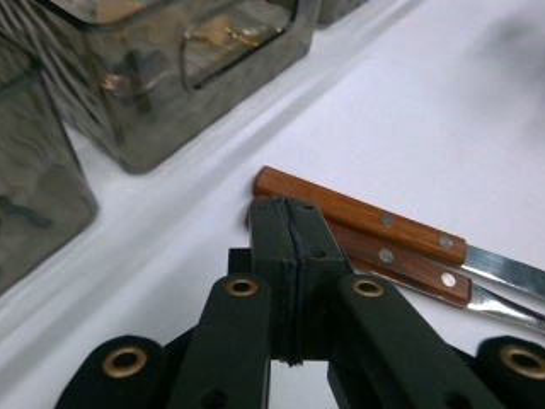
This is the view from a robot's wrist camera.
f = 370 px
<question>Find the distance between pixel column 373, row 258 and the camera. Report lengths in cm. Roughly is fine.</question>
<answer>approx. 16 centimetres</answer>
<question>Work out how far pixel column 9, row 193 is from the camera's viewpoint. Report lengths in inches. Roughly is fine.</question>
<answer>approx. 4 inches</answer>
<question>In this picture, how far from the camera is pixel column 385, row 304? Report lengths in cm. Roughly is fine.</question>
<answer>approx. 7 centimetres</answer>
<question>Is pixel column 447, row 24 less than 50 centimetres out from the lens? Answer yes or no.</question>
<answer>yes</answer>
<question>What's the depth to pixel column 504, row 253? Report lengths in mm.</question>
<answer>approx. 177 millimetres</answer>
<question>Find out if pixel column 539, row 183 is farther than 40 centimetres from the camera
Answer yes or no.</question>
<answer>no</answer>
